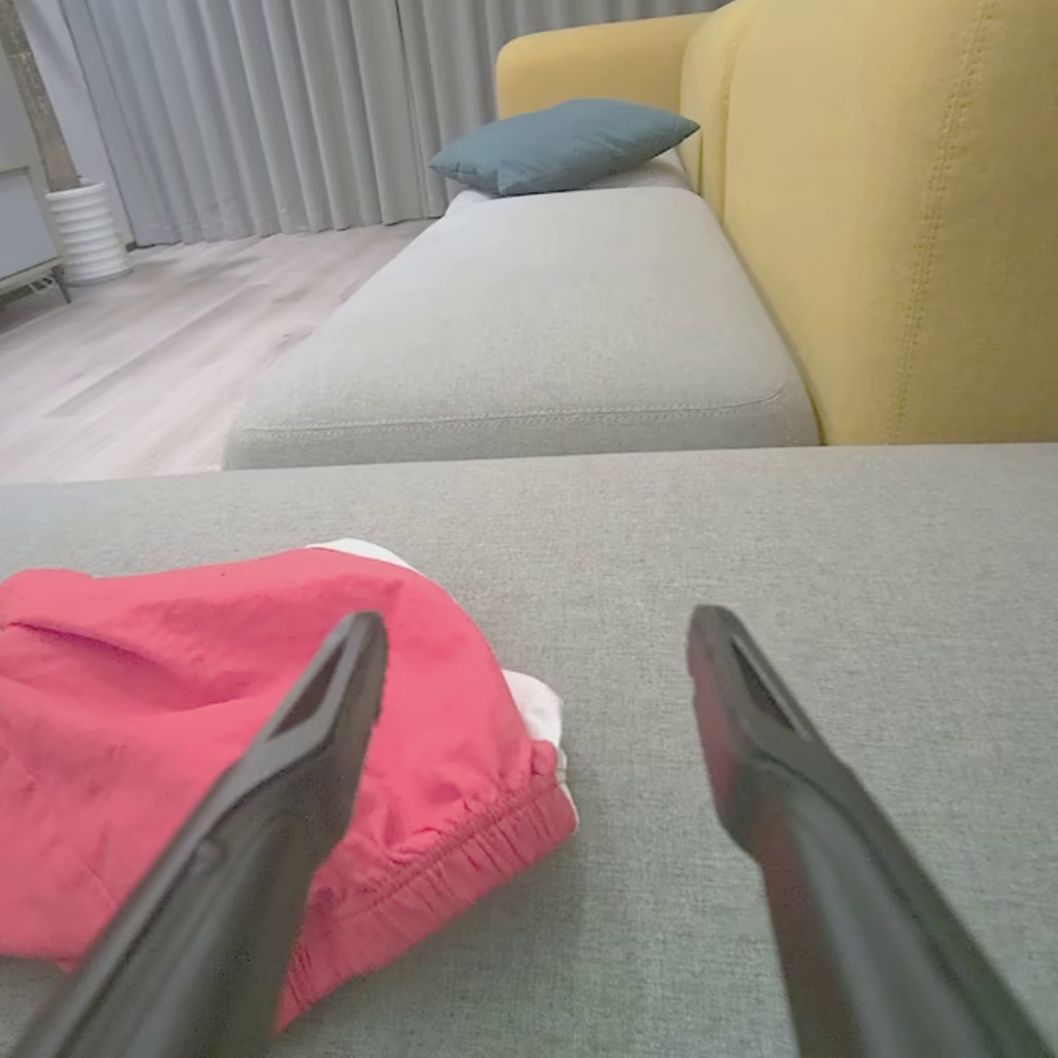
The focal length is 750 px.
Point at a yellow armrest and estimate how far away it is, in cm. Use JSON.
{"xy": [608, 59], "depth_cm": 242.6}
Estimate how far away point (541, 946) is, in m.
0.214
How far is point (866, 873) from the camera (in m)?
0.067
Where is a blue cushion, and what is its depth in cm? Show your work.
Pixel: (561, 146)
Opposite edges: (449, 178), (679, 115)
Apparent size = sqrt((679 - 449)**2 + (178 - 115)**2) = 238 px
Actual size ~ 52.7 cm
Distance from the camera = focal length * actual size / apparent size = 750 * 52.7 / 238 = 166.1 cm
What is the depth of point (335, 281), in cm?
269.4
